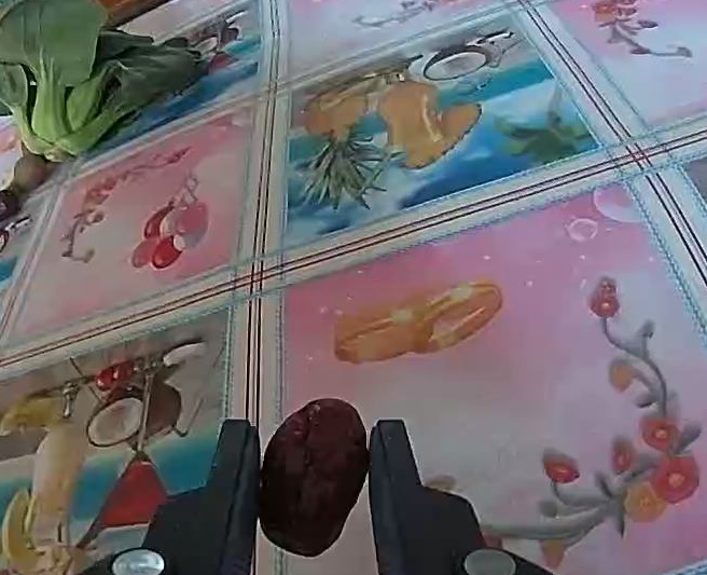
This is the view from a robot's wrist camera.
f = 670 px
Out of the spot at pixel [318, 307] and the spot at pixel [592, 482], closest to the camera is the spot at pixel [592, 482].
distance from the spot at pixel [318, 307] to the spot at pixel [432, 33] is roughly 17.6cm
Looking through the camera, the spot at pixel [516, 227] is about 20.8cm away.
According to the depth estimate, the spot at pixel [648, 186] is 19.8cm from the camera.
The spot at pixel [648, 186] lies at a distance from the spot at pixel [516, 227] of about 4.6cm.
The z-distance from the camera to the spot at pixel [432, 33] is 31.8cm.
